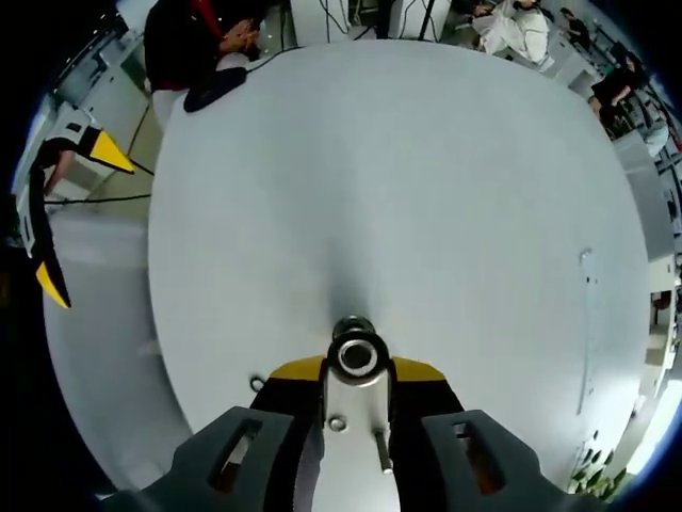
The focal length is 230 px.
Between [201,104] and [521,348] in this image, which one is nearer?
[521,348]

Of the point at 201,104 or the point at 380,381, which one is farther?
the point at 201,104

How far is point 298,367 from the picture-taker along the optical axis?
0.087 meters

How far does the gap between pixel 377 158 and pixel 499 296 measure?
185 mm

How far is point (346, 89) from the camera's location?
225 mm

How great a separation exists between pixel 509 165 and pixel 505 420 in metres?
0.310

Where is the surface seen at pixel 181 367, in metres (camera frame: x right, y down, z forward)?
(-0.187, 0.119, 0.182)

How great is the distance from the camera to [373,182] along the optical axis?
0.675 ft

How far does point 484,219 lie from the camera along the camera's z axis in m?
0.201

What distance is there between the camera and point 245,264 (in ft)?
0.644

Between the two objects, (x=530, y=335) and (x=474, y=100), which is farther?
(x=474, y=100)

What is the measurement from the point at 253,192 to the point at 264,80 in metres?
0.193

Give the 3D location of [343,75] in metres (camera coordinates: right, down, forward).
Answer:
(-0.007, -0.250, 0.229)

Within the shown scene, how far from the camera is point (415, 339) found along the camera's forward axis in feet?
0.609

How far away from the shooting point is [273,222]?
0.660 feet

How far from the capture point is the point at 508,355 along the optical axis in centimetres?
18.1

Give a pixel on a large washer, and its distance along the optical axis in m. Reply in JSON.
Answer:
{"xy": [357, 353], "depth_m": 0.121}

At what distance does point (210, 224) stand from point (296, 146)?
121mm
